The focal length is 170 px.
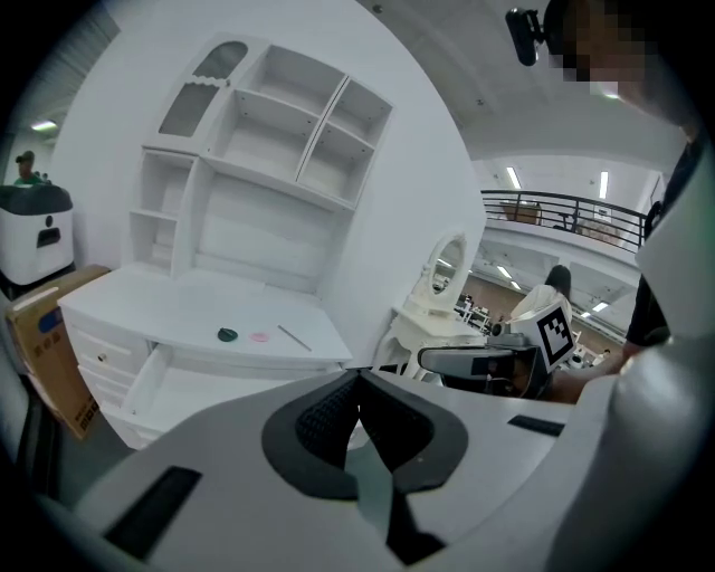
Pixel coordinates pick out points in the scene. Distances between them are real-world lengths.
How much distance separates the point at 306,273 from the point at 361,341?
752 mm

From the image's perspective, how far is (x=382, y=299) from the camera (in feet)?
4.350

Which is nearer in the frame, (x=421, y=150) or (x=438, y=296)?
(x=421, y=150)

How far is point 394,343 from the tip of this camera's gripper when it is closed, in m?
1.461

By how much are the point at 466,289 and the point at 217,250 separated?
21.798 feet

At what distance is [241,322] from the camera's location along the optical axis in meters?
0.487

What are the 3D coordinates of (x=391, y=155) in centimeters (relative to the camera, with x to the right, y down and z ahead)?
(23.8, -87.5, 94.4)

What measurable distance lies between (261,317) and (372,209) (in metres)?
0.888

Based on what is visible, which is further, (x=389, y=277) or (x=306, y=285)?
(x=389, y=277)

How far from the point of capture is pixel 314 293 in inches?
40.21

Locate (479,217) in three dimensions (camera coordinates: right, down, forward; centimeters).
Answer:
(141.2, -79.9, 159.1)

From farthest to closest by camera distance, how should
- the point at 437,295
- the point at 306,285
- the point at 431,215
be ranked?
the point at 437,295
the point at 431,215
the point at 306,285

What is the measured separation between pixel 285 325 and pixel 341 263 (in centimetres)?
38.7

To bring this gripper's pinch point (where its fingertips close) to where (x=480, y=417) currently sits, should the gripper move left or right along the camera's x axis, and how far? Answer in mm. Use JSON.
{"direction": "right", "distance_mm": 37}

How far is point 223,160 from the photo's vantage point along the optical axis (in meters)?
0.447

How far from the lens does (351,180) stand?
0.826m

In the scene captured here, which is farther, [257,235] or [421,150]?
[421,150]

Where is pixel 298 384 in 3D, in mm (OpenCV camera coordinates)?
(-30, 51, 79)

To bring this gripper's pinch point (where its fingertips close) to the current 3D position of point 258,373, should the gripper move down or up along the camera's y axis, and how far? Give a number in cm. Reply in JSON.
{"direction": "down", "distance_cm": 22.8}

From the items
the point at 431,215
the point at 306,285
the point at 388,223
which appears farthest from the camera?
the point at 431,215

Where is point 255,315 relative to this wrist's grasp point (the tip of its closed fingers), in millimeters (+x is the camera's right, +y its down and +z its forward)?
(-371, 49, 447)

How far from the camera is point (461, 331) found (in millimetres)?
1377

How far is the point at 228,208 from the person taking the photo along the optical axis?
69.4 cm

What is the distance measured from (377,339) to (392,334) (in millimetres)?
163

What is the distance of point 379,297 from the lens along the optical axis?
1.305m

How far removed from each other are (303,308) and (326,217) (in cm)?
53.4

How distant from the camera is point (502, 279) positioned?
4404 mm
